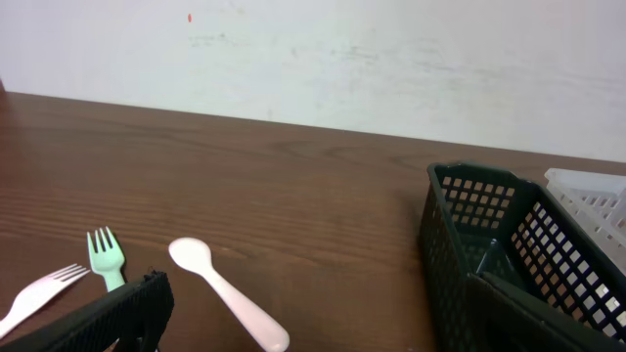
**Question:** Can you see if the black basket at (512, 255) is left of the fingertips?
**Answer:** No.

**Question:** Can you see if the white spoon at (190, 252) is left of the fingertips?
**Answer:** Yes.

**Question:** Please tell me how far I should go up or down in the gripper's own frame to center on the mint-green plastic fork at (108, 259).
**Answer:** Move 12.4cm down.

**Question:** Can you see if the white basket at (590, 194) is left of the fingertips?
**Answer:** No.

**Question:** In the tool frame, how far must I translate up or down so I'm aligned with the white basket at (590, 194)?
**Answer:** Move 11.0cm down.

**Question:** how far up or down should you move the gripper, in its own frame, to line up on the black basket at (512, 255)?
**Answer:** Go 16.5cm down.

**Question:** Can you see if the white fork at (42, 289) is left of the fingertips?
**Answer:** Yes.

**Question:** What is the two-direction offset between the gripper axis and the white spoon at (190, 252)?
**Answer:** It's 12.3cm left and 13.2cm down in the gripper's frame.

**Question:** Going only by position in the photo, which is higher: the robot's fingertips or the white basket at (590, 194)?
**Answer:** The white basket at (590, 194) is higher in the photo.

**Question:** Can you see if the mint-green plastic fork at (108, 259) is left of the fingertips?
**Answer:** Yes.

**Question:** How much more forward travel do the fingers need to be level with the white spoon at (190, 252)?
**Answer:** I'd say 17.5cm.

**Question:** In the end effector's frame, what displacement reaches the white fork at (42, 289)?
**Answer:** In the gripper's frame, the offset from the fingertips to the white fork at (42, 289) is 22.2cm left, 12.4cm down and 11.8cm forward.

